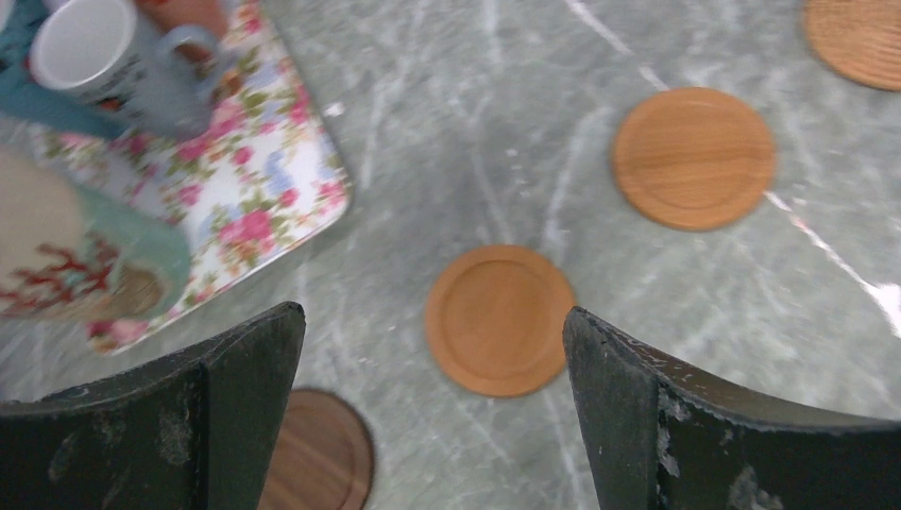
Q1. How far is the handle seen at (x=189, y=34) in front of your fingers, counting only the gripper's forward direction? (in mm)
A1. 204 mm

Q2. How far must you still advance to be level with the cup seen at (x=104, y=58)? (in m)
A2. 0.181 m

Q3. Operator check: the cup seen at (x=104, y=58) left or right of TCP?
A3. left

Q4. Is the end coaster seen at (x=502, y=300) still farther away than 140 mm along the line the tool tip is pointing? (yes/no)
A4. no

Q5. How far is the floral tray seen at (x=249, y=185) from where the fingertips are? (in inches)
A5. 9.5 in

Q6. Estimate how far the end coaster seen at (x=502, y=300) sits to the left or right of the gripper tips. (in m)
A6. right: 0.037 m

